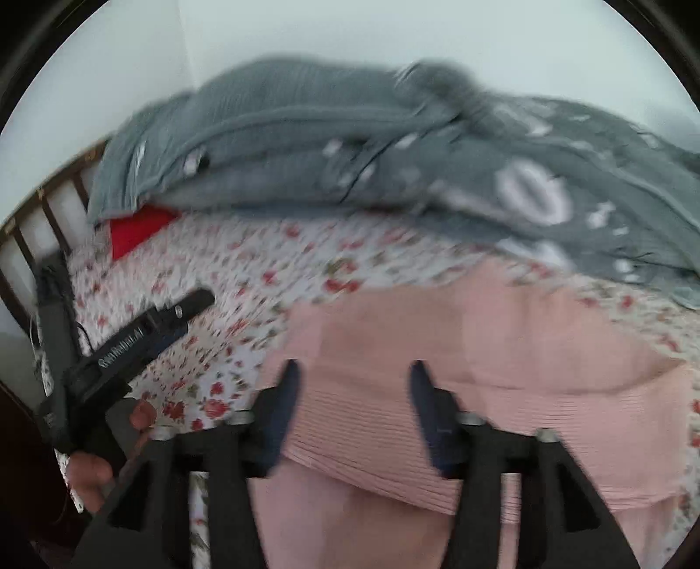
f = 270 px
> Find the depth of pixel 530,309. (Unit: inches) Number only.
9
> Find the depth of pixel 127,238. (Unit: inches) Number only.
21
> Find the depth of pixel 551,394. (Unit: inches) Number only.
6
> Find the depth of pixel 280,443. (Unit: inches) Number only.
3
> Find the depth of pixel 315,282. (Unit: inches) Number only.
12
